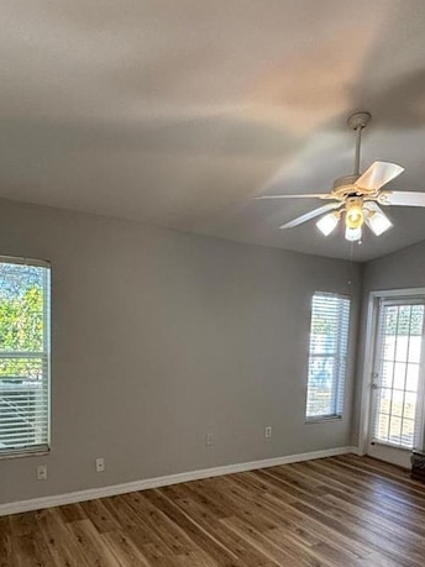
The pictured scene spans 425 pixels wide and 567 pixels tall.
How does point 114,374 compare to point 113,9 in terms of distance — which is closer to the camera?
point 113,9

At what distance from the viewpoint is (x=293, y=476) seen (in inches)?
173

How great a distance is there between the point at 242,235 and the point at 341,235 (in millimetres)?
1075

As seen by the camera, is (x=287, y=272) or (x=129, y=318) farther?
(x=287, y=272)

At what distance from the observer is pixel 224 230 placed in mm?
4456

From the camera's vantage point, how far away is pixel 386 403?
16.7 feet

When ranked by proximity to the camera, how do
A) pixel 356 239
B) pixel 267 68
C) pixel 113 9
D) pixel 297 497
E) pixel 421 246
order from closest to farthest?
1. pixel 113 9
2. pixel 267 68
3. pixel 356 239
4. pixel 297 497
5. pixel 421 246

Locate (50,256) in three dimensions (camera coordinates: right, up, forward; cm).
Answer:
(-132, 17, 370)

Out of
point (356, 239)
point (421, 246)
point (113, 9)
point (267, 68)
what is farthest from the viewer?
point (421, 246)

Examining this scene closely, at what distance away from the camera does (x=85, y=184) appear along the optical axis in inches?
134

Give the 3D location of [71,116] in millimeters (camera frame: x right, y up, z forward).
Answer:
(-740, 830, 2560)

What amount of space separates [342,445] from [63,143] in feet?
15.4

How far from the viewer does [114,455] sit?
12.4ft

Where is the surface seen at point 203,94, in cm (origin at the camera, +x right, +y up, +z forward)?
(-4, 89, 242)

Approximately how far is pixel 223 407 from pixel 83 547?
2093 mm

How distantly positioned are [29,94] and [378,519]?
3784mm

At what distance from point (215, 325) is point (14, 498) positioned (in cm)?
244

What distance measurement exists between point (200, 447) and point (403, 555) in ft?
7.19

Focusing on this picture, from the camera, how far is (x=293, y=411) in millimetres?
4994

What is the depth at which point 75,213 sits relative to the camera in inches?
153

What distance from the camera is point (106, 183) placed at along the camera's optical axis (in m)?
3.40

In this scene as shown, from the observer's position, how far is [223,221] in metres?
4.25

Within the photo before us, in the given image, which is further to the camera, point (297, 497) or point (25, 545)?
point (297, 497)
